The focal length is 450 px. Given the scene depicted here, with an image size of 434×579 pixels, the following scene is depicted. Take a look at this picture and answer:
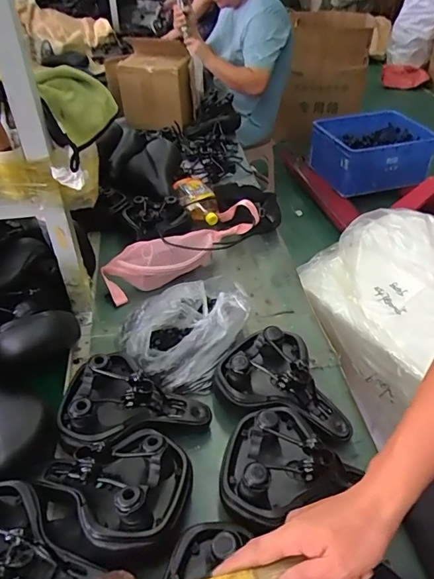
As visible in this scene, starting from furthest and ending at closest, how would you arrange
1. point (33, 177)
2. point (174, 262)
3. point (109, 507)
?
point (174, 262)
point (33, 177)
point (109, 507)

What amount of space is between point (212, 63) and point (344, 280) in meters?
1.268

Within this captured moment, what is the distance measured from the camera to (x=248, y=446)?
0.692 m

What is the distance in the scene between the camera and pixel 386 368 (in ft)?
3.624

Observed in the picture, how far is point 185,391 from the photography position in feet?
2.698

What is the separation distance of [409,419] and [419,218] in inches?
43.66

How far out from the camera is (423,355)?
1041 mm

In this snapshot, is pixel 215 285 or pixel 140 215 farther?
pixel 140 215

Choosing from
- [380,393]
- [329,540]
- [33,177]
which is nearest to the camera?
[329,540]

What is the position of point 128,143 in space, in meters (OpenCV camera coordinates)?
(-0.268, -0.443, 1.357)

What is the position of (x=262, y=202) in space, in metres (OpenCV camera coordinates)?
(0.128, -0.243, 1.245)

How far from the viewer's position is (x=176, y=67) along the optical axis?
1.612 m

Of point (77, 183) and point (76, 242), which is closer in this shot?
point (77, 183)

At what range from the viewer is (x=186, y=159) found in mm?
1520

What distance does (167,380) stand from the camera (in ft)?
2.699

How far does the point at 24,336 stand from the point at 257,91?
1.563 m

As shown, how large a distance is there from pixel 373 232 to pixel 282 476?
92.3 cm

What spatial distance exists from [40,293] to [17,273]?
5.8 cm

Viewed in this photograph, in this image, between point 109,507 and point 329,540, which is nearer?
point 329,540

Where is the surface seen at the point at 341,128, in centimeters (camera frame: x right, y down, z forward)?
(71.0, -92.2, 255.5)

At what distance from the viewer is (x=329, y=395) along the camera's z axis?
2.685 ft

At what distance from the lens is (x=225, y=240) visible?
1111 millimetres

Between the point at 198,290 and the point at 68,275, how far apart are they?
0.926 feet
